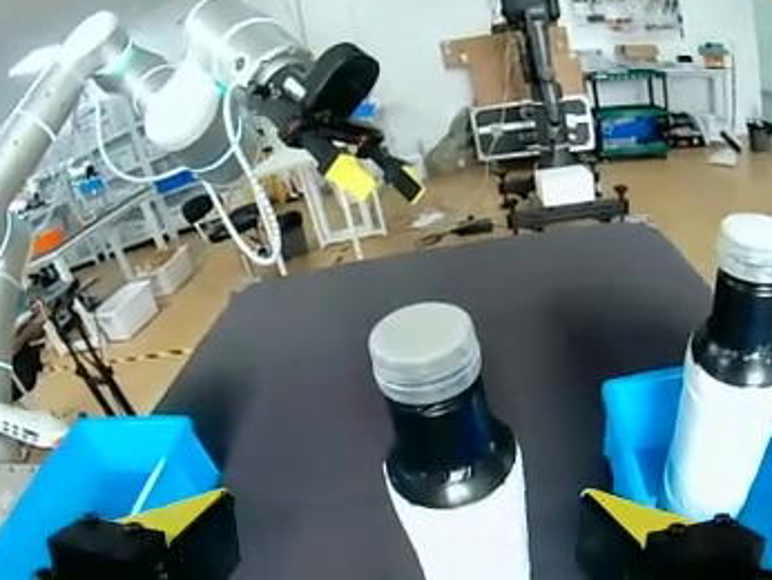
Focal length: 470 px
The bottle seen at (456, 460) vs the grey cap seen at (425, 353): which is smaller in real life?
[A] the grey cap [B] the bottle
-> [A]
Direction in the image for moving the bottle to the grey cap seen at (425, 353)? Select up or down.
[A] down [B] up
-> [B]
